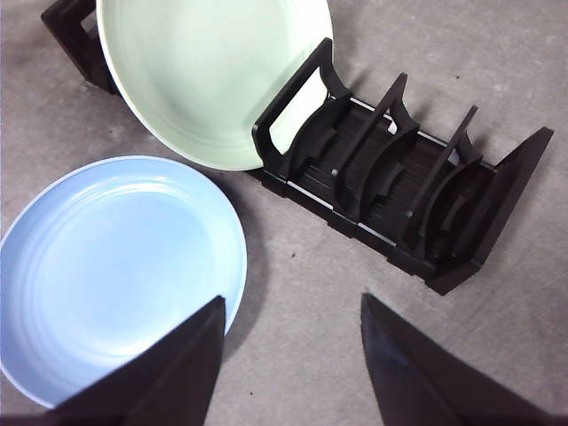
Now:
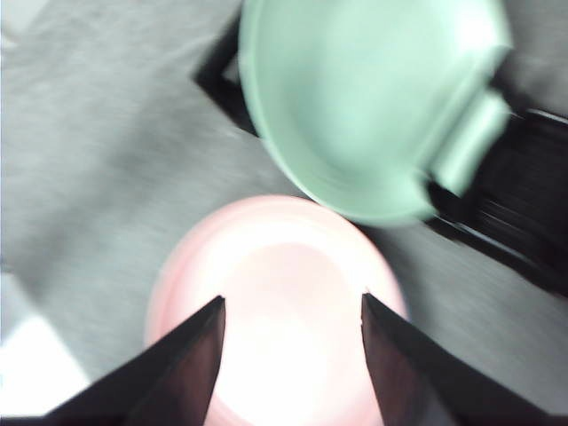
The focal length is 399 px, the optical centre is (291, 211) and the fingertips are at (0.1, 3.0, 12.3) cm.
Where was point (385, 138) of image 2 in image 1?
[232, 105]
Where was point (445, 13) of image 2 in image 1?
[288, 8]
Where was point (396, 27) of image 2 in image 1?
[246, 10]
